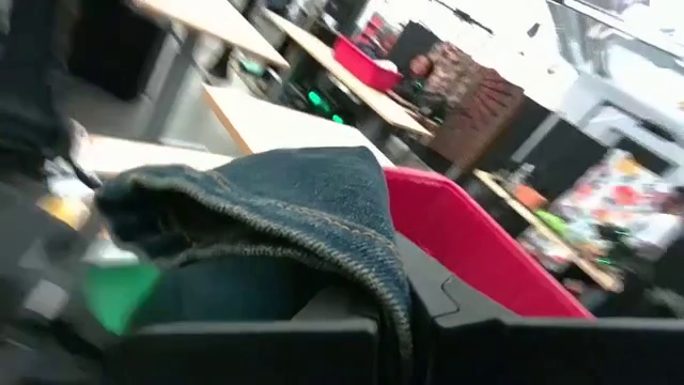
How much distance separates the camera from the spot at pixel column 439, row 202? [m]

0.717 metres

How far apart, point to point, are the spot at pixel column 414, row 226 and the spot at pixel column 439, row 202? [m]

0.071 metres

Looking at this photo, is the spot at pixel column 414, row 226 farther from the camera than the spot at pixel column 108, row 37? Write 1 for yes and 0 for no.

0

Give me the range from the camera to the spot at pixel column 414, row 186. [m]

0.648 metres

